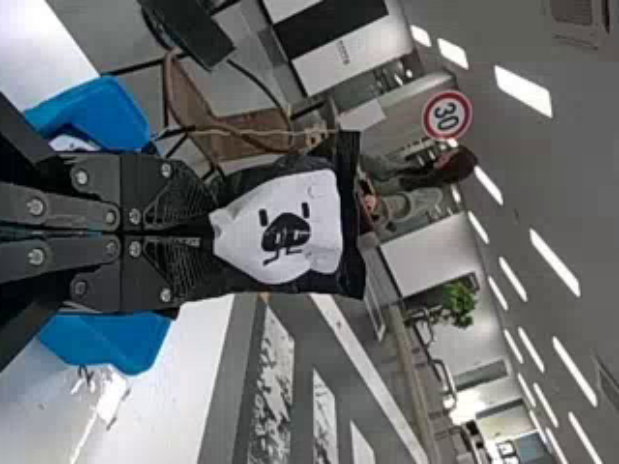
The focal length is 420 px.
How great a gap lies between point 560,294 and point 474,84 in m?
3.02

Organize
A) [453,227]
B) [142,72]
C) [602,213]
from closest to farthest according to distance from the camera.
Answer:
[142,72] < [602,213] < [453,227]

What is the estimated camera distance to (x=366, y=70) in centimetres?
788.6

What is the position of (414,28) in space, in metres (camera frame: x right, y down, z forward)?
(1.905, -3.685, 7.376)

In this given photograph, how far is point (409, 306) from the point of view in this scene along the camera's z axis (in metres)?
8.91

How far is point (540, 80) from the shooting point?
143.38 inches

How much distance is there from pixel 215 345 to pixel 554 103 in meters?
3.92

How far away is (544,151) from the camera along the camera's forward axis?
411.9 cm

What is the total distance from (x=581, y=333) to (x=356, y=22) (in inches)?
246.74

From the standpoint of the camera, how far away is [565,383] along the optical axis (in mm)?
5962

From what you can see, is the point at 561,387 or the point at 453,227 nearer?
the point at 561,387

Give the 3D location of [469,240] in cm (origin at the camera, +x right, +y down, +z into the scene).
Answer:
(350.5, 18.9, 892.5)

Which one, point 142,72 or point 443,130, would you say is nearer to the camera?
point 142,72

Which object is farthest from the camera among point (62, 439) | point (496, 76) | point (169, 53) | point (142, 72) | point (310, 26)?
point (310, 26)

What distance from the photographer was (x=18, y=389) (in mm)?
376

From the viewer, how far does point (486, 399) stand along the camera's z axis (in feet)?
25.91

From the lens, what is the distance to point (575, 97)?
3.18 metres

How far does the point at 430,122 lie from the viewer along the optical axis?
3.81 m

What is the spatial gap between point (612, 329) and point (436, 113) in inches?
116.11

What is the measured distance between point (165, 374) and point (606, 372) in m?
5.69

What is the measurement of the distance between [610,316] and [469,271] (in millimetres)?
4760

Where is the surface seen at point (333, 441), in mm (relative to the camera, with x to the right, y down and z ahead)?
(184, 1552, 3092)
